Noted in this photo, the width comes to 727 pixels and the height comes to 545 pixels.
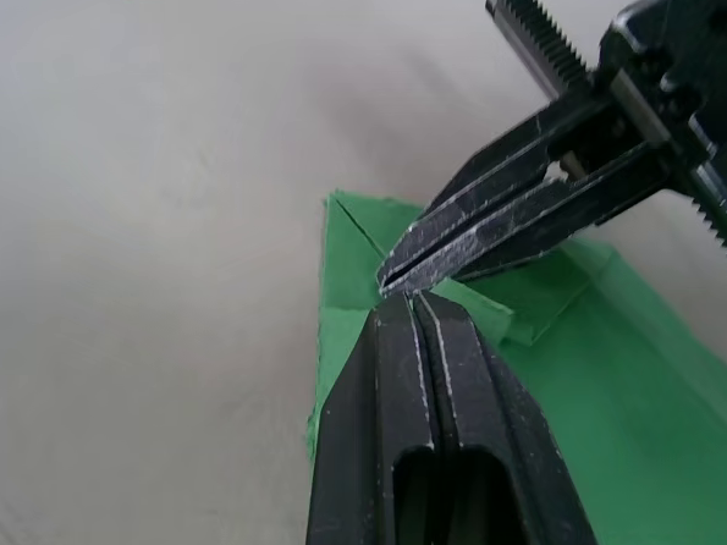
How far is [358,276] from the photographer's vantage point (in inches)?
5.30

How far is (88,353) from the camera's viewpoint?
4.56 inches

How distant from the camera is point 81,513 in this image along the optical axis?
0.330 ft

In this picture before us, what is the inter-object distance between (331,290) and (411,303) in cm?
4.9

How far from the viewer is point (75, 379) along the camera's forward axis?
112 mm

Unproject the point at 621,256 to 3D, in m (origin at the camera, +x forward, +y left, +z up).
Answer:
(0.173, -0.094, 0.006)

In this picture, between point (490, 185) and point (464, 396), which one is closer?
point (464, 396)

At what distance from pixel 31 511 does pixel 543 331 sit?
0.426 feet

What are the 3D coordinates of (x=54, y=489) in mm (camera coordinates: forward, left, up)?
(102, 65, -46)

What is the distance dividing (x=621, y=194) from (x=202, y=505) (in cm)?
12.0

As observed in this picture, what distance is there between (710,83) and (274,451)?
12.8cm

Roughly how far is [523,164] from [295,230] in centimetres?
6.8

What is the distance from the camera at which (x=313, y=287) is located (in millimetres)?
137

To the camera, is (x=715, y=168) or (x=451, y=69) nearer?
(x=715, y=168)

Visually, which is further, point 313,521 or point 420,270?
point 420,270

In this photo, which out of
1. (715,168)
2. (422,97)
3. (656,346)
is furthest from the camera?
(422,97)

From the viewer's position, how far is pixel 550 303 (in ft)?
0.47

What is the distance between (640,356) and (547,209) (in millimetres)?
67

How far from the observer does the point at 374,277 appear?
0.13 meters

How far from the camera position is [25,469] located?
0.335 feet

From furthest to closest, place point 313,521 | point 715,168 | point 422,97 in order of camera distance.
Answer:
point 422,97
point 715,168
point 313,521

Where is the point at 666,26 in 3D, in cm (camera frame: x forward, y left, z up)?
(10.6, -6.8, 5.6)

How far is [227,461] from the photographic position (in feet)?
0.37
